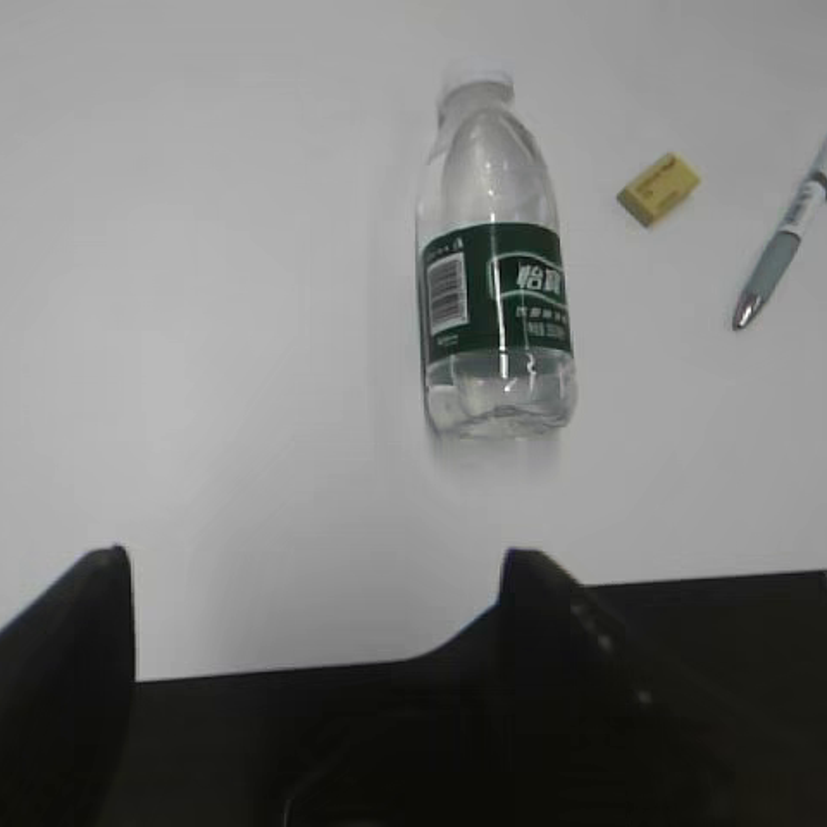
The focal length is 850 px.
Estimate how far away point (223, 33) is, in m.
0.433
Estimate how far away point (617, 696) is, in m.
0.081
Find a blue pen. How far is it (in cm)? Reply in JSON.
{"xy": [824, 176], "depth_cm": 41.5}
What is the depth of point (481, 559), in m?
0.363
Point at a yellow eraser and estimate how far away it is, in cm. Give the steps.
Position in the image: (664, 185)
Edges: (633, 214), (685, 162)
Span in pixels = √((685 - 633)² + (214 - 162)²) = 74 px
True span ≈ 3.6 cm
Depth = focal length × true span / span in pixels = 850 × 3.6 / 74 = 41.4 cm
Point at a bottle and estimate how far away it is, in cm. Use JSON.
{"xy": [491, 288], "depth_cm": 33.9}
